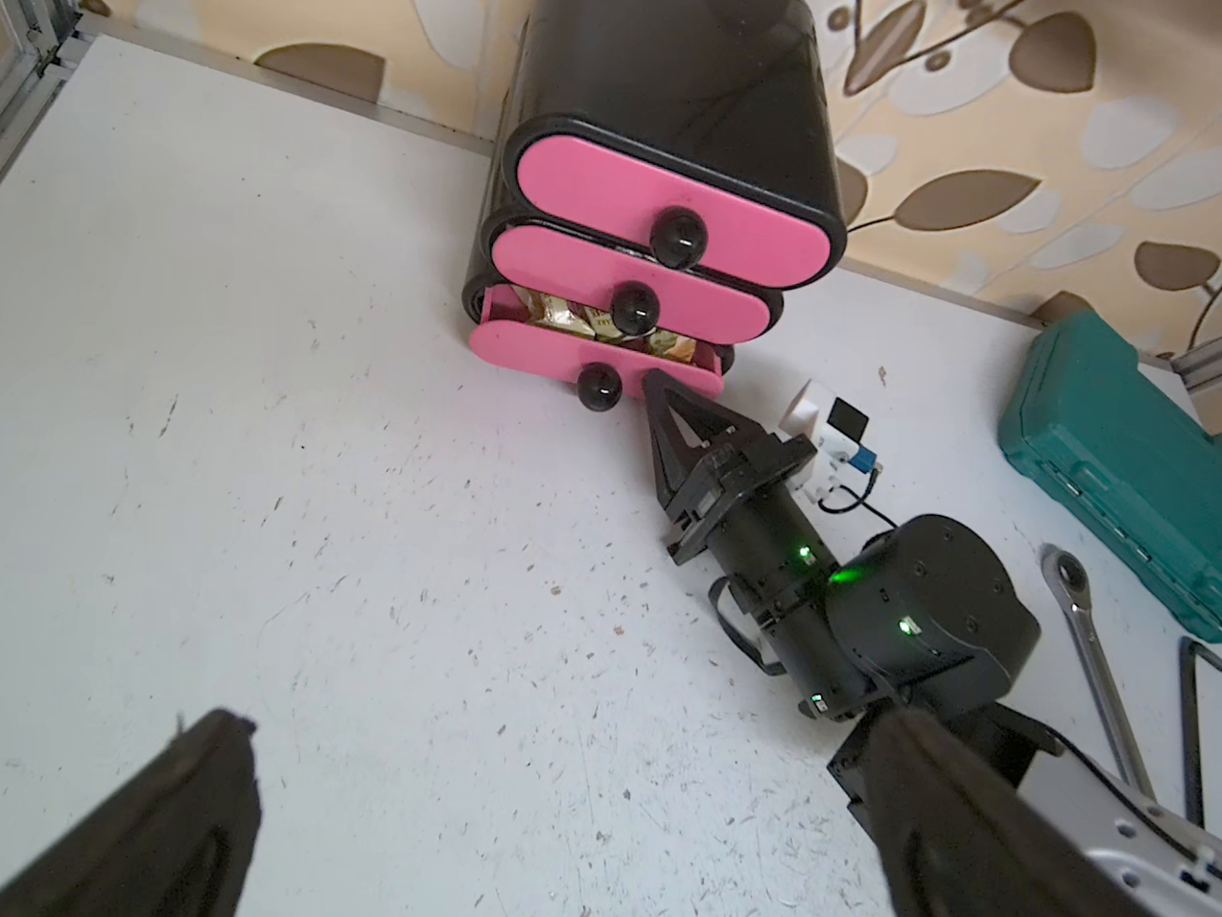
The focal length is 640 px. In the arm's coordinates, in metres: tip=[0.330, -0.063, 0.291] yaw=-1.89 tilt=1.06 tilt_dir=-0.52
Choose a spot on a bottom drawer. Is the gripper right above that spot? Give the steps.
Bottom drawer: pixel (509, 343)
Going straight down, the gripper lands at: (380, 786)
Gap right in the picture: about 0.042 m
Gap up in the picture: about 0.232 m
Picture right, in the arm's axes = (cos(yaw), sin(yaw)) = (cos(-1.89), sin(-1.89)) = (-0.314, -0.949)
Picture up, in the arm's axes = (-sin(yaw), cos(yaw)) = (0.949, -0.314)
Move = gap right * picture right + gap up * picture up = 0.042 * (-0.314, -0.949) + 0.232 * (0.949, -0.314) = (0.207, -0.113) m
Target = tip + move = (0.330, -0.063) + (0.207, -0.113) = (0.537, -0.176) m
Length of the move = sqrt(0.207^2 + (-0.113)^2) = 0.236 m
Lined up (within 0.02 m)? 0.236 >= 0.02, so no
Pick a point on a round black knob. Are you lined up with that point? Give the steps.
Round black knob: pixel (676, 240)
Going straight down, the gripper lands at: (380, 786)
Gap right in the picture: about 0.098 m
Gap up in the picture: about 0.223 m
Picture right, in the arm's axes = (cos(yaw), sin(yaw)) = (cos(-1.89), sin(-1.89)) = (-0.314, -0.949)
Picture up, in the arm's axes = (-sin(yaw), cos(yaw)) = (0.949, -0.314)
Move = gap right * picture right + gap up * picture up = 0.098 * (-0.314, -0.949) + 0.223 * (0.949, -0.314) = (0.181, -0.163) m
Target = tip + move = (0.330, -0.063) + (0.181, -0.163) = (0.511, -0.226) m
Length of the move = sqrt(0.181^2 + (-0.163)^2) = 0.244 m
Lined up (within 0.02 m)? 0.244 >= 0.02, so no
